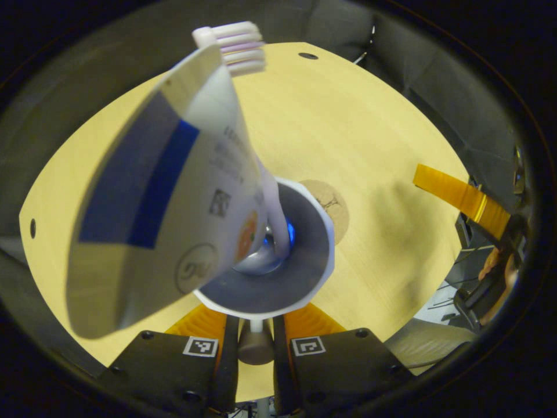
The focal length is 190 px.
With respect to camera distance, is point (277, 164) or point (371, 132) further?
point (371, 132)

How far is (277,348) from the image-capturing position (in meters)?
0.07

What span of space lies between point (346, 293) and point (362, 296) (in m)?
0.03

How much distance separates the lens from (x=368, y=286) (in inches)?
8.30

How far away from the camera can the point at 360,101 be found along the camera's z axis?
288mm

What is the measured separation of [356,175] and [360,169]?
0.052 feet

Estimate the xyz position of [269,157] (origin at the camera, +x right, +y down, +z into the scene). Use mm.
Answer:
(-10, -76, 230)

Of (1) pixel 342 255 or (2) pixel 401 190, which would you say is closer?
(1) pixel 342 255

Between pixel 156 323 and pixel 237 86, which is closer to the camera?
pixel 156 323

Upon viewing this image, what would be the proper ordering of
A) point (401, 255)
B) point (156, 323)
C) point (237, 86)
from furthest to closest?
point (237, 86), point (401, 255), point (156, 323)

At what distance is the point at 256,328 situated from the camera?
3.37 inches

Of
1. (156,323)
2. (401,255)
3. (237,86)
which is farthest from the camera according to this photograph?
(237,86)

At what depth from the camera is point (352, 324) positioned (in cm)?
19.6

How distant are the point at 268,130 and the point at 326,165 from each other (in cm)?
9.8

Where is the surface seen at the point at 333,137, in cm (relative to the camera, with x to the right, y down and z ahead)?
(8.7, -12.2, 25.3)

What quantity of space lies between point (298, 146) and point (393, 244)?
8.28 inches

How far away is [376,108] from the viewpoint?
11.46 inches

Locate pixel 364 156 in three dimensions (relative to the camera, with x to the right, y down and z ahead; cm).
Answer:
(13.4, -9.1, 25.3)

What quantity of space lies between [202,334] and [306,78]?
1.463ft

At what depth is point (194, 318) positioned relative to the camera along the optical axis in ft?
0.27

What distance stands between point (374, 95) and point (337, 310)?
0.48m

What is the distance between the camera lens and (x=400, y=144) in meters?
0.28

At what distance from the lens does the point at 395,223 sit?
236 mm
